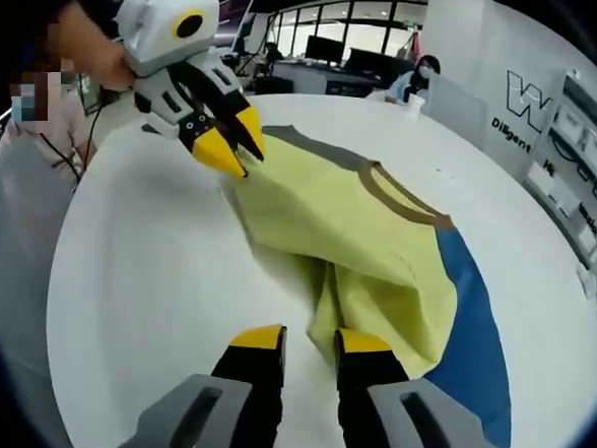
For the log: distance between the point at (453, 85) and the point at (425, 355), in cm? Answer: My estimate is 126.7 centimetres.
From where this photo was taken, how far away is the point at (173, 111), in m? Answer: Depth: 0.127 metres.
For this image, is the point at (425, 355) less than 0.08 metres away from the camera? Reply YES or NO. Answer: NO
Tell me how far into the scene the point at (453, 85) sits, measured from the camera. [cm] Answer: Estimated at 73.4 centimetres.
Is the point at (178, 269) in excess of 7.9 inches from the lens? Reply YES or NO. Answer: NO
